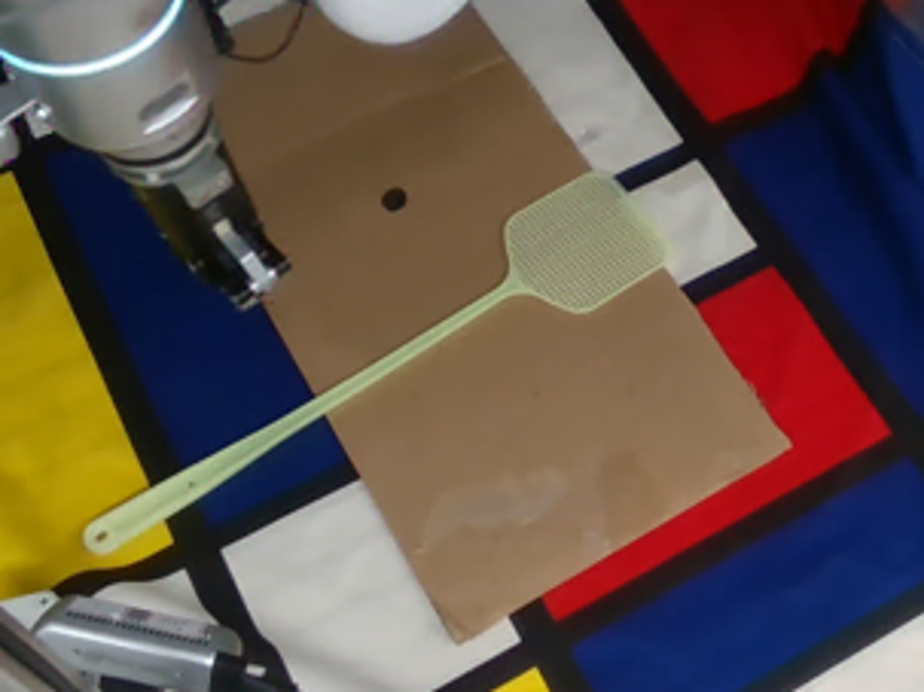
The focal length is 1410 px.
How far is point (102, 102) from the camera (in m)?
0.700
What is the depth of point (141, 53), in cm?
69.4
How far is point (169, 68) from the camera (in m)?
0.708
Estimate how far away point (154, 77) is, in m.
0.703
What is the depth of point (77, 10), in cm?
64.1
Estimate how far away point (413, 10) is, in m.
0.634
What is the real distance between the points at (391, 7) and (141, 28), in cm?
13.8
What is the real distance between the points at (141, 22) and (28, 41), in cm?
5.1
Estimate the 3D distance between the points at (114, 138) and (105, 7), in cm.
9.8
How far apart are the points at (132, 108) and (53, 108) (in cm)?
4.0
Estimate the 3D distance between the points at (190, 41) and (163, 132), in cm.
5.3
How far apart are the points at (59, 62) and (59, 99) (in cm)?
3.4
